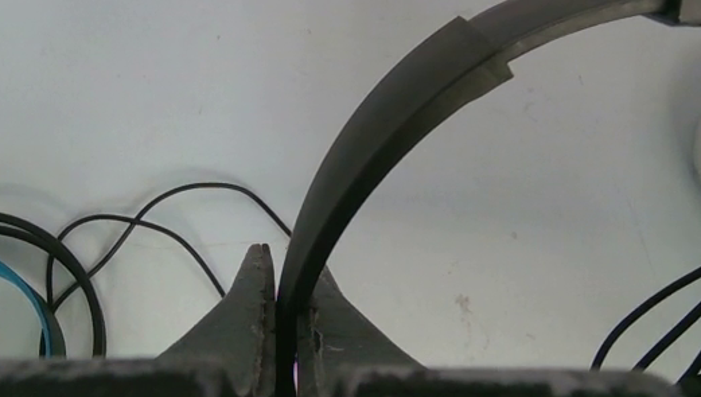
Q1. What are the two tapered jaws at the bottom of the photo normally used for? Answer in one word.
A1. Gripping

Q2. the depth at the surface at x=411, y=31 (m)?
A2. 0.506 metres

Q3. I want to know how far the surface at x=349, y=290 is from the camera. Give it in m.
A3. 0.425 metres

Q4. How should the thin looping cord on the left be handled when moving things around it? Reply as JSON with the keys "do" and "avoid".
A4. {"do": "lift it clear and untangle it gently", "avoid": "yanking it or letting it snag"}

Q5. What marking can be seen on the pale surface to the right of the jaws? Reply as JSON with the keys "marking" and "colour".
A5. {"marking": "small faint smudge", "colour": "brownish"}

